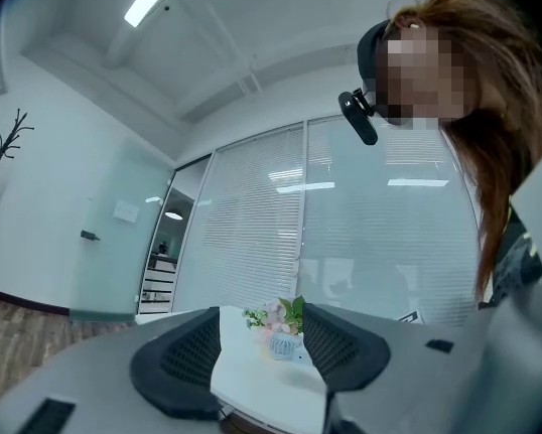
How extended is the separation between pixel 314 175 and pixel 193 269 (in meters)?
1.209

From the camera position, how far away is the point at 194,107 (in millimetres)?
2012

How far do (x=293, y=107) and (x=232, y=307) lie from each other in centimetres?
185.1

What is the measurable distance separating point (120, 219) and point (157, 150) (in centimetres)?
110.8

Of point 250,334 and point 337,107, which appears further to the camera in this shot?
point 337,107

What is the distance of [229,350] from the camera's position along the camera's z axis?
0.355 metres

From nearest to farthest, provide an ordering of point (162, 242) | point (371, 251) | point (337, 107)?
point (371, 251) → point (337, 107) → point (162, 242)

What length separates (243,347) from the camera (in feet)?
1.286

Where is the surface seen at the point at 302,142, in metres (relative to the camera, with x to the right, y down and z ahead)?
(0.262, -0.608, 1.177)

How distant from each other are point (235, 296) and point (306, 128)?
1.437 m

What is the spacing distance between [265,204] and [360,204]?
62.2 centimetres

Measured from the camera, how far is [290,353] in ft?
1.156

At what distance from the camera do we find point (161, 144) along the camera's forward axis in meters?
1.886

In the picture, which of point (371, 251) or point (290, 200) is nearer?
point (371, 251)

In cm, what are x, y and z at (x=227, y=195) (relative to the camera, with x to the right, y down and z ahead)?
(-38.8, -19.2, 131.5)

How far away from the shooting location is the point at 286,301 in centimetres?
38.5

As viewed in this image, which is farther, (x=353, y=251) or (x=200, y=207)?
(x=200, y=207)

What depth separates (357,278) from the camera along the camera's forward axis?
0.693 meters

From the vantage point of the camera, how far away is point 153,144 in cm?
176.6

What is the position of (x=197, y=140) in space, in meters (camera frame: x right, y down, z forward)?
(-1.088, -1.186, 2.047)

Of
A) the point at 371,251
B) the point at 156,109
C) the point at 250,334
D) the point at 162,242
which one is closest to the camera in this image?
the point at 250,334

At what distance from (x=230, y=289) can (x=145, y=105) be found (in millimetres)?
2791

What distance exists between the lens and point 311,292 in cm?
75.3
